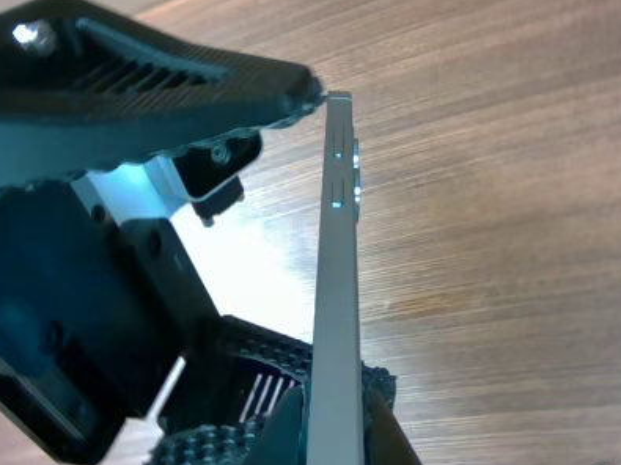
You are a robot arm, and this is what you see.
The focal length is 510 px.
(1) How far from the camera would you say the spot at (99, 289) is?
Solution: About 15.4 cm.
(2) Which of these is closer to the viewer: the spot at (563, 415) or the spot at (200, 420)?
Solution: The spot at (200, 420).
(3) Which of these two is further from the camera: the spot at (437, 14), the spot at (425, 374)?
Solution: I'd go with the spot at (437, 14).
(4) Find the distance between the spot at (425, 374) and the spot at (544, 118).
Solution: Estimated: 22.0 cm.
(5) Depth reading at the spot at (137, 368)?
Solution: The spot at (137, 368) sits about 16.6 cm away.
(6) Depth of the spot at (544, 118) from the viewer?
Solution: Roughly 38.9 cm from the viewpoint.
